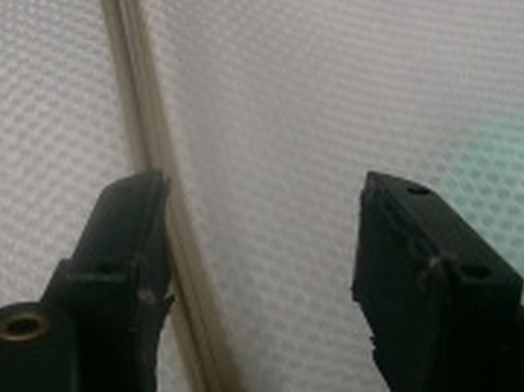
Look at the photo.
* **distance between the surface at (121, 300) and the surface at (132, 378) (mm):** 10
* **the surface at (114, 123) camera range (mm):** 171
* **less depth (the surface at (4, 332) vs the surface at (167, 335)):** surface at (4, 332)
